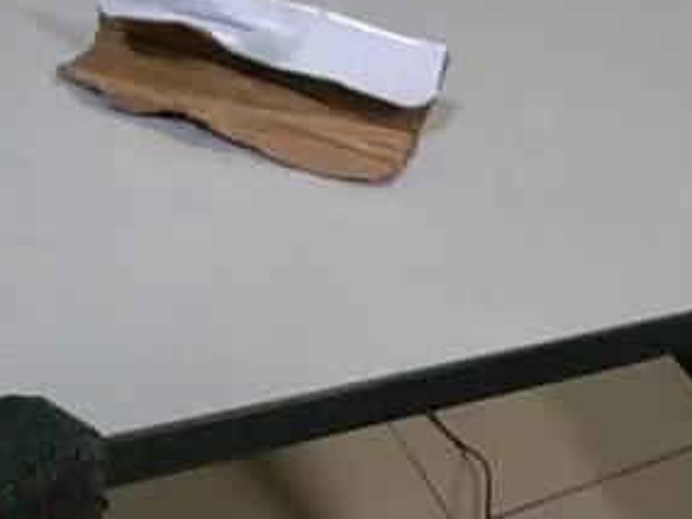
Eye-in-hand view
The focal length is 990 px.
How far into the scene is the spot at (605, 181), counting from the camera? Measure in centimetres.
26.5 centimetres
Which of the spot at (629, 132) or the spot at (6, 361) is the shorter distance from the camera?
the spot at (6, 361)
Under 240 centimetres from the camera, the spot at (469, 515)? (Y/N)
Y
